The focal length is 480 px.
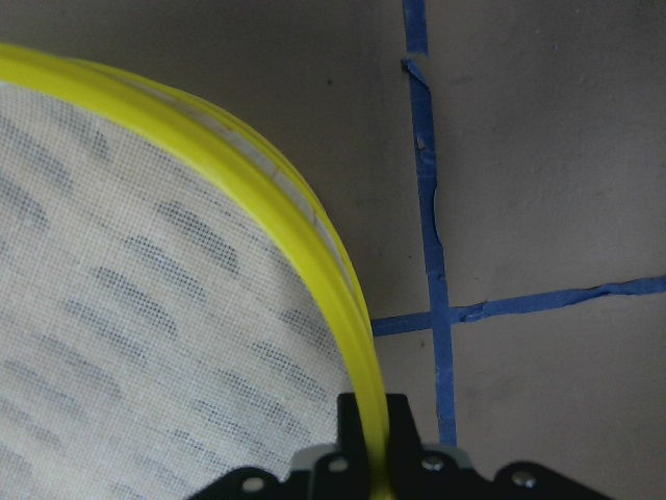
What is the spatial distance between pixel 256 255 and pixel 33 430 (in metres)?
0.100

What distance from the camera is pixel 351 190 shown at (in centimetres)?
24.0

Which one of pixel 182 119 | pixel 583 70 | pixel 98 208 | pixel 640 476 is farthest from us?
pixel 640 476

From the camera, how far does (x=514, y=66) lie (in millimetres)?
231

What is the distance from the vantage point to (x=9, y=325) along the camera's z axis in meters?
0.152

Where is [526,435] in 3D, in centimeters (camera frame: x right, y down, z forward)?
(11.2, 10.9, 28.4)

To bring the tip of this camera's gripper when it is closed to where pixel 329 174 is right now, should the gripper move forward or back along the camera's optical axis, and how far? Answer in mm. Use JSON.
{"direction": "forward", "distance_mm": 77}

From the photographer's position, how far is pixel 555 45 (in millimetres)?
230

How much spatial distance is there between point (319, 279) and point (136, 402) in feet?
0.291

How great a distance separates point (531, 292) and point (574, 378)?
2.44 inches

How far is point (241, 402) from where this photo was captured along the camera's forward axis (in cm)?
16.0

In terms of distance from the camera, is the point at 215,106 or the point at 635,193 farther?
the point at 635,193

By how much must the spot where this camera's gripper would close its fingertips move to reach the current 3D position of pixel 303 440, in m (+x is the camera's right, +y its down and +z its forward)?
(-0.022, 0.006, 0.001)

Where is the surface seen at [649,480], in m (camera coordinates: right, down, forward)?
(0.197, 0.144, 0.300)

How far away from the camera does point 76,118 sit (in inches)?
5.18

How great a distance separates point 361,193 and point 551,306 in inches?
4.83

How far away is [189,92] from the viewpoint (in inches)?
8.79

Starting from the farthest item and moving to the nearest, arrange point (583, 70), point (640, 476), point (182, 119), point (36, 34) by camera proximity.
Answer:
point (640, 476) > point (583, 70) > point (36, 34) > point (182, 119)

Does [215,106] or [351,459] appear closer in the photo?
[351,459]

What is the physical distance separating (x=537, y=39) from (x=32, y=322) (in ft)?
0.787

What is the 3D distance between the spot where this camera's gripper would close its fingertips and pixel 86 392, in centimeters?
9.5

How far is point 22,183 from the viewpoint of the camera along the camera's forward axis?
0.454ft

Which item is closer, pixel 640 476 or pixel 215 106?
pixel 215 106

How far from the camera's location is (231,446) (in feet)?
0.539

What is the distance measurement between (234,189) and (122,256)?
5.9 centimetres

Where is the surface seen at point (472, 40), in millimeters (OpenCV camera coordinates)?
(65, -98, 227)

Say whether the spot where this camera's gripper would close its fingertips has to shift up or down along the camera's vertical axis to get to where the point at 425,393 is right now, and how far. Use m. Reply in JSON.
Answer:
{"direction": "down", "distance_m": 0.023}
